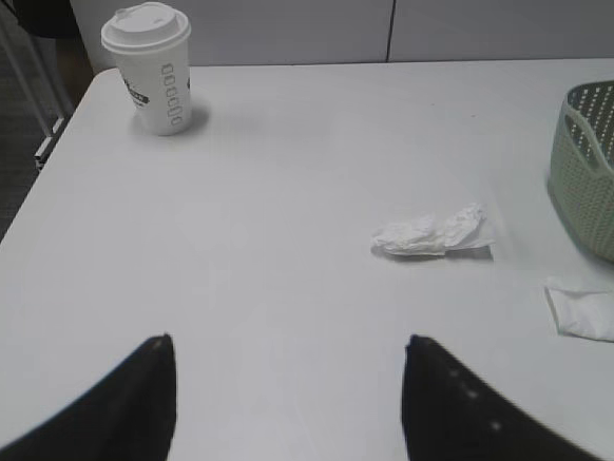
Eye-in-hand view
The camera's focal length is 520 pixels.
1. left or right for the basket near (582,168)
right
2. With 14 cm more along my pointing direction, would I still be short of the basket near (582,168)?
yes
